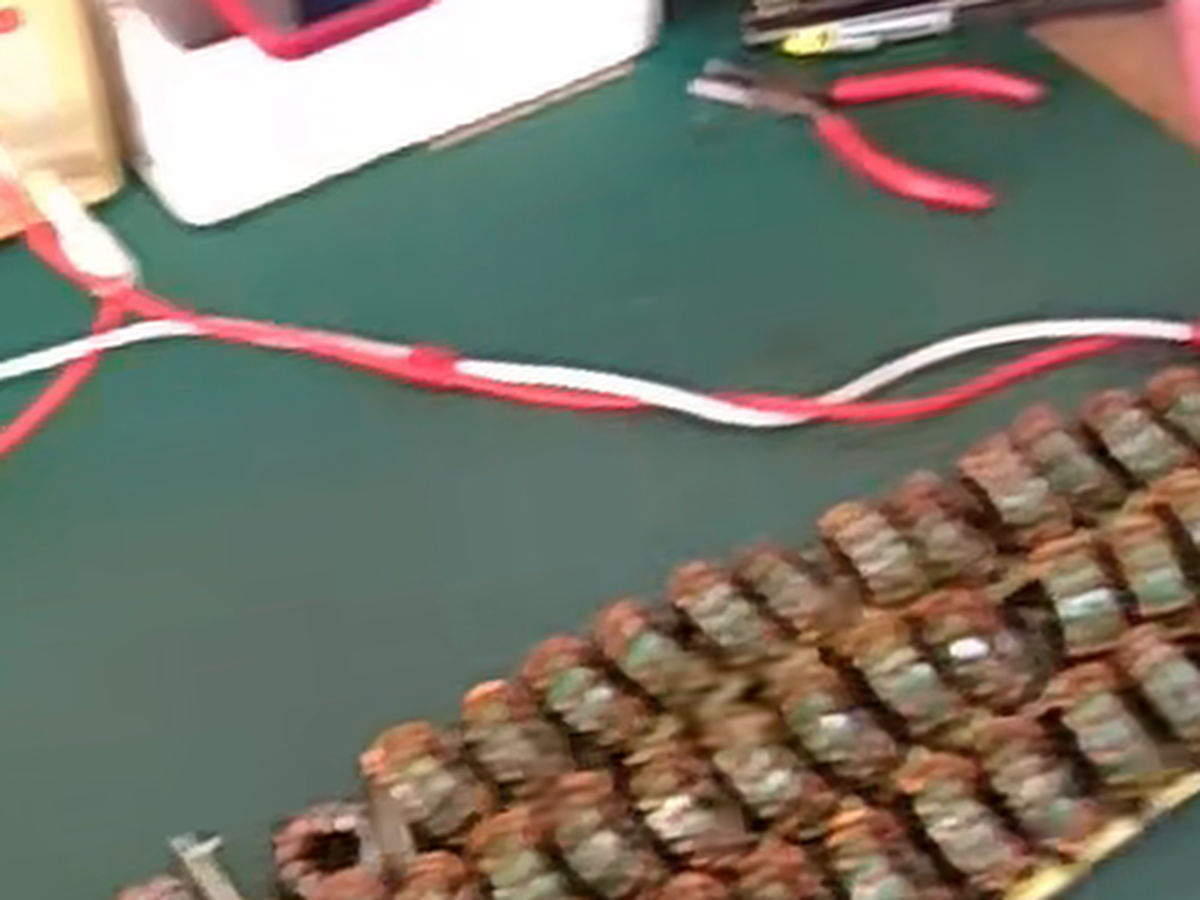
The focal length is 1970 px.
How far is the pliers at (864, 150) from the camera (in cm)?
75.4
